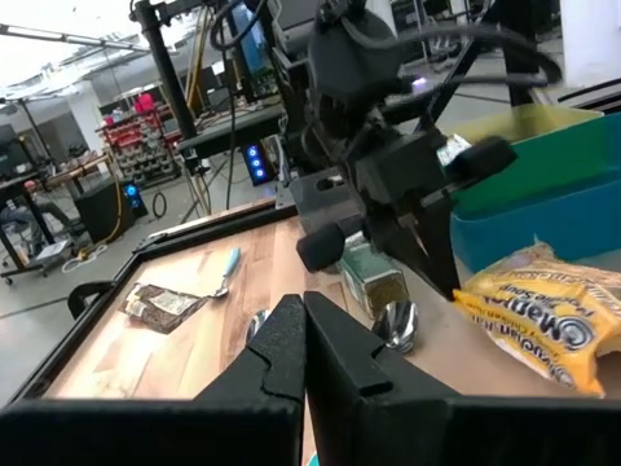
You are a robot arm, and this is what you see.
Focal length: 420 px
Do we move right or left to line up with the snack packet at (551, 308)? right
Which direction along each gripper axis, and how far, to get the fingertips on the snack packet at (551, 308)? 175 millimetres right, 78 millimetres down, 138 millimetres forward
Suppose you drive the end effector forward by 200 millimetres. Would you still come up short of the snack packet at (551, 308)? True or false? false
